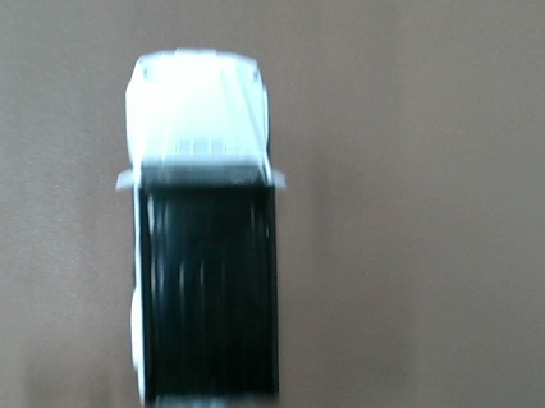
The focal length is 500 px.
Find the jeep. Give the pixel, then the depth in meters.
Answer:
(202, 289), 0.132 meters

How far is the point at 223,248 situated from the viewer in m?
0.134

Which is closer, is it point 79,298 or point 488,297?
point 79,298

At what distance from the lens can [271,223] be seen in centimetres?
14.1

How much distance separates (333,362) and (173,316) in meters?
0.098

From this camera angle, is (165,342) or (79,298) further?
(79,298)

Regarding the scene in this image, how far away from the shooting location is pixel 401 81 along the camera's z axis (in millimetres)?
220

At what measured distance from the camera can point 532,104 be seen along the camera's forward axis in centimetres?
23.2

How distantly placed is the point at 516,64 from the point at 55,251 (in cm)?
20.9

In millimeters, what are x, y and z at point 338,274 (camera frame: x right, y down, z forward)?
(27, 30, 209)

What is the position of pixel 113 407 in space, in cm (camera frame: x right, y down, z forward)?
(-6.3, 8.1, 18.6)

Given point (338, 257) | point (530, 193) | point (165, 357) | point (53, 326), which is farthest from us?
point (530, 193)

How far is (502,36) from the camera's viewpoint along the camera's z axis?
0.231 meters

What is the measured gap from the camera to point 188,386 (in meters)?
0.130

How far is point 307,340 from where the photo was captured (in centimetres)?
20.4

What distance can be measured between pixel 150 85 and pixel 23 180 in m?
0.079

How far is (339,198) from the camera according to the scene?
21.1 cm

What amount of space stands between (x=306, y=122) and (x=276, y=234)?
0.048 meters
